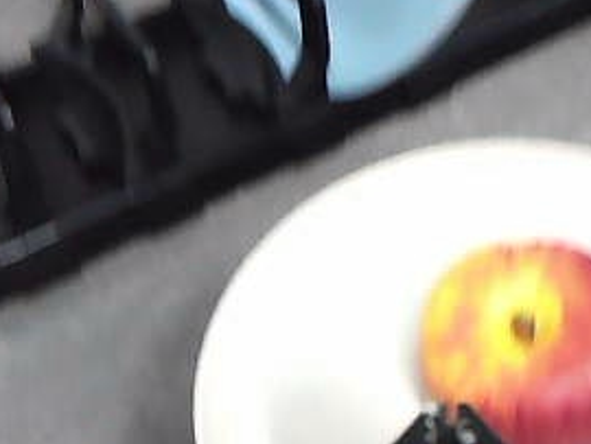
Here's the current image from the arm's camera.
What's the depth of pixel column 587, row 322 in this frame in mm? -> 312 millimeters
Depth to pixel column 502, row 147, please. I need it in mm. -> 375 millimeters
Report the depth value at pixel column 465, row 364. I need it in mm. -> 317 millimeters
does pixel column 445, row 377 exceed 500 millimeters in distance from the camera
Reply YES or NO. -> NO
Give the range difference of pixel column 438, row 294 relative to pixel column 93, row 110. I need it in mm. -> -99 millimeters
